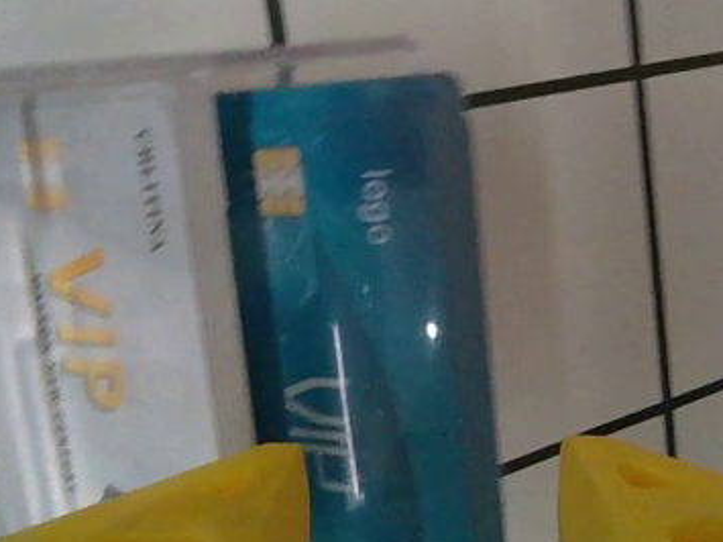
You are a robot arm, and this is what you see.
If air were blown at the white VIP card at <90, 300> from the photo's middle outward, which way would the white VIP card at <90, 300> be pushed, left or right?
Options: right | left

left

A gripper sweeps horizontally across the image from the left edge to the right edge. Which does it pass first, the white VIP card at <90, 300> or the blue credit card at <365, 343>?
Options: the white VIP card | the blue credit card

the white VIP card

